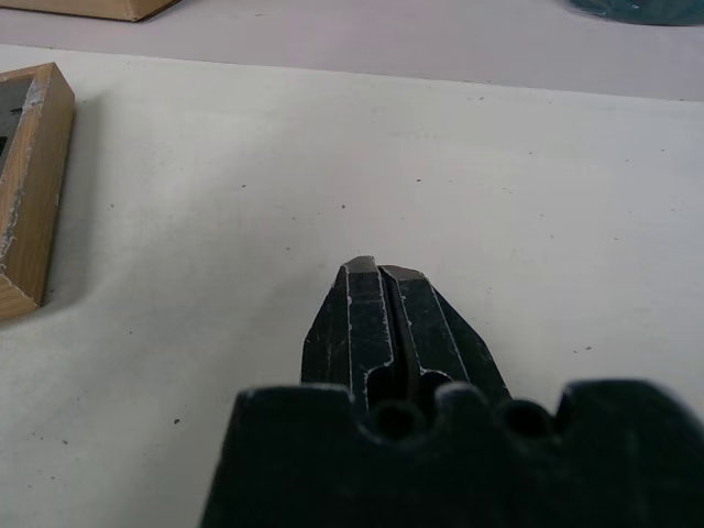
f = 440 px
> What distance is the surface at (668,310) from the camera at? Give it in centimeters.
roughly 11.4 cm
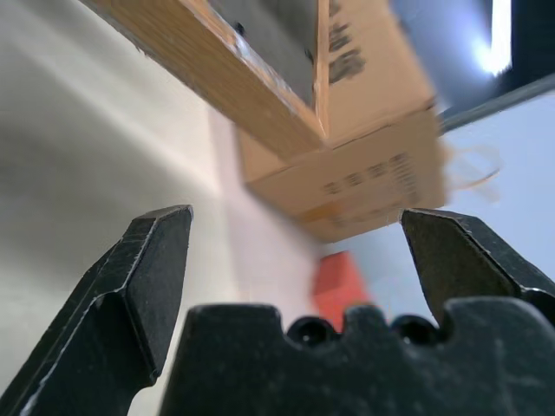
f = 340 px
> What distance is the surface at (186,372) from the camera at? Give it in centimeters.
roughly 4.3 cm
